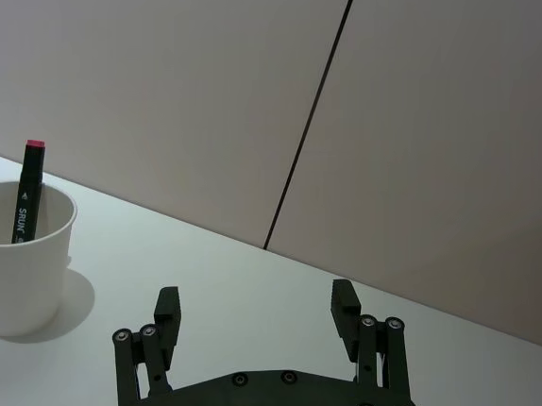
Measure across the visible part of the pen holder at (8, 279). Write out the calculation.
Real size ≈ 14.3 cm
Opposite edges: (11, 182), (11, 335)
Size in pixels = 335 - 182 = 153 px
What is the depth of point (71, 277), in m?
0.426
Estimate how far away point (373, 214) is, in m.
0.518
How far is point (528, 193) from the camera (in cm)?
46.1
